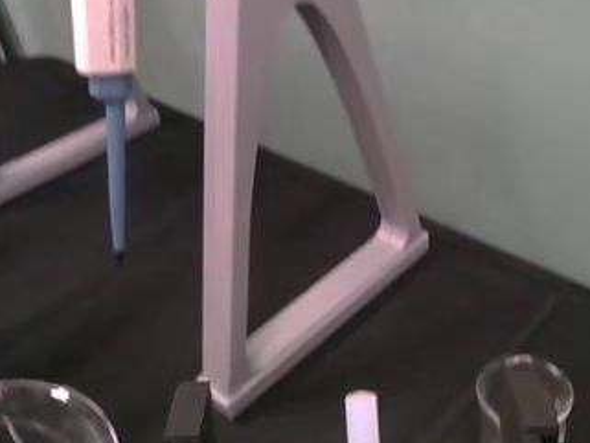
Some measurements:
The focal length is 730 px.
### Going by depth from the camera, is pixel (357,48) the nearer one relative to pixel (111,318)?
Yes.

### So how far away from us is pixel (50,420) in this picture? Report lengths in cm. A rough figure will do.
26 centimeters.

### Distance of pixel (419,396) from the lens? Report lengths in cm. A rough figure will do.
38 centimeters.

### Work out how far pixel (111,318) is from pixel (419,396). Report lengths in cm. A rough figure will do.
19 centimeters.

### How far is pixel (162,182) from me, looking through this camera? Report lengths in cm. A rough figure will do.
55 centimeters.

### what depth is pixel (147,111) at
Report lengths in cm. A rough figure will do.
62 centimeters.

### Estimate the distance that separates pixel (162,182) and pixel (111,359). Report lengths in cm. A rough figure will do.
17 centimeters.

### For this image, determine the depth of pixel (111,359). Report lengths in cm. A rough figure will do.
42 centimeters.

